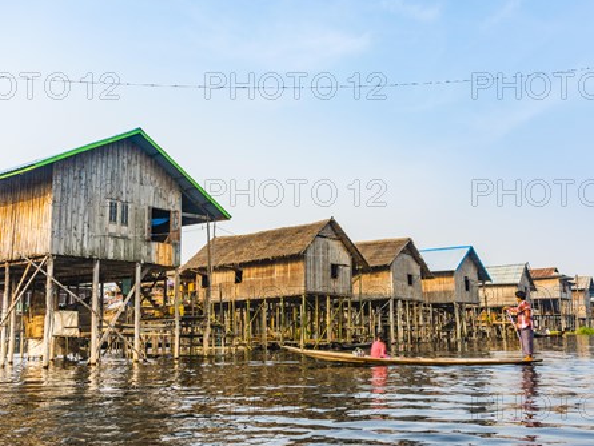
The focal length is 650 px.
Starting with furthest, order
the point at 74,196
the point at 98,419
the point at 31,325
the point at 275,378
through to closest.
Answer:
the point at 31,325 → the point at 74,196 → the point at 275,378 → the point at 98,419

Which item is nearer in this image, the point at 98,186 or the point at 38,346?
the point at 98,186

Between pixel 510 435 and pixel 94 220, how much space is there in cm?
1644

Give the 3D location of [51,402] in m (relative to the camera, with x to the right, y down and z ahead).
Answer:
(-4.16, 3.05, 11.25)

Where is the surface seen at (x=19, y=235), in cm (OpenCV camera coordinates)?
(-869, 40, 2089)

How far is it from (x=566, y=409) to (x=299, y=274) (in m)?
23.4

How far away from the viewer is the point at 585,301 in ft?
232

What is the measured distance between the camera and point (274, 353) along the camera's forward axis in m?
31.2

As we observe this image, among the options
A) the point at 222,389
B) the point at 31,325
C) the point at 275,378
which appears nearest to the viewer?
the point at 222,389

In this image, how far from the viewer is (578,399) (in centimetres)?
1016

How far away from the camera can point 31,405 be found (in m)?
10.9

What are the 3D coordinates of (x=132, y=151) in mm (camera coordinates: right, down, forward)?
(-5493, -2392, 22155)

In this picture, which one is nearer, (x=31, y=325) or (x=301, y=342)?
(x=31, y=325)

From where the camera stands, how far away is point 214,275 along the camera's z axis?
37534mm

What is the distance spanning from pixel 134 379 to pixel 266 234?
20585 mm

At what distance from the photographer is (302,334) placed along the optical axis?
1232 inches

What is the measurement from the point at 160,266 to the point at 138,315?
6.24 ft

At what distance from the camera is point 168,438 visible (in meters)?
7.62

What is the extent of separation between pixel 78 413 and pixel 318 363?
12042 mm

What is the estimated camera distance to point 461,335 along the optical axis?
150 ft

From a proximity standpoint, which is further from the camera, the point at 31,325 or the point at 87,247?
the point at 31,325

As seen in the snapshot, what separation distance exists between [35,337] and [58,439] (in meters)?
18.8

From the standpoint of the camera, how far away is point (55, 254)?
777 inches
